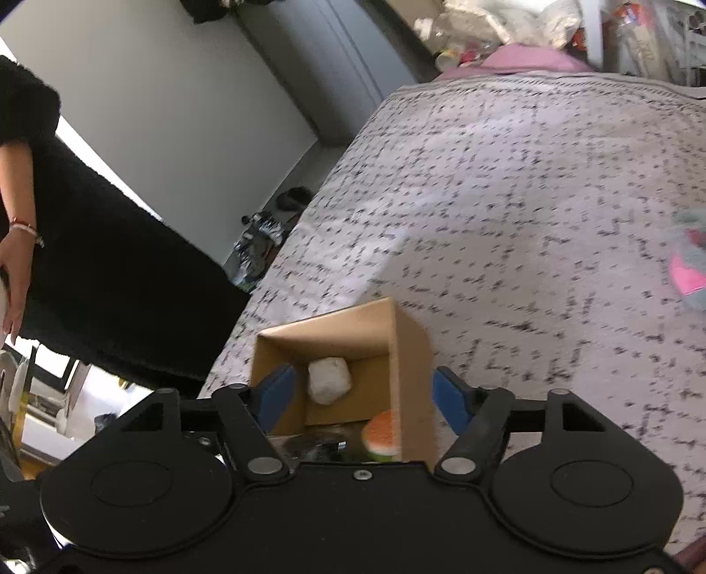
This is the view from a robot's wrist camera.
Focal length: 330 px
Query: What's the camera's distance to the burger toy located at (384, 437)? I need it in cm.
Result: It's 25.8 cm away.
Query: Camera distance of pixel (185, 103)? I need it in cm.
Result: I'd estimate 106.6 cm.
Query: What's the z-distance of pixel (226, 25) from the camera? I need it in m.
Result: Somewhere near 1.059 m.
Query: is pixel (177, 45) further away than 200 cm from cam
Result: No.
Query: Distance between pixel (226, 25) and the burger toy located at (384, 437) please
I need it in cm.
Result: I'd say 170.9 cm.
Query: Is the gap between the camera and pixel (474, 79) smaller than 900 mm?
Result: Yes.
